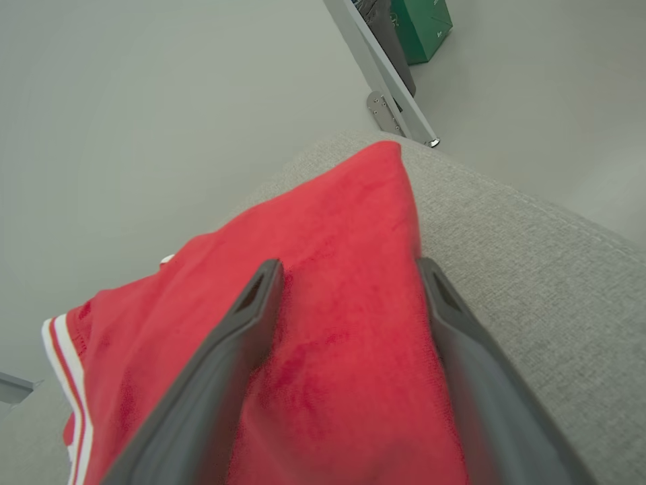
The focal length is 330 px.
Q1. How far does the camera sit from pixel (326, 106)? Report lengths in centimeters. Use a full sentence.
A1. The distance from the camera to pixel (326, 106) is 53.5 cm.

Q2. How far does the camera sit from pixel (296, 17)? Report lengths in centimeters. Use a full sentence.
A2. The distance from the camera to pixel (296, 17) is 45.6 cm.

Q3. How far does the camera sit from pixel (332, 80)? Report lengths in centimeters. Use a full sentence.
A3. The distance from the camera to pixel (332, 80) is 51.8 cm.

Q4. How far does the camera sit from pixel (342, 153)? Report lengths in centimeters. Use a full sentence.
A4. The distance from the camera to pixel (342, 153) is 25.2 cm.

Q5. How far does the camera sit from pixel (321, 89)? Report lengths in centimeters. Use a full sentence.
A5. The distance from the camera to pixel (321, 89) is 51.7 cm.

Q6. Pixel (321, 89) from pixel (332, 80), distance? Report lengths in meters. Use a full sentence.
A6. The segment joining pixel (321, 89) and pixel (332, 80) has a length of 0.022 m.

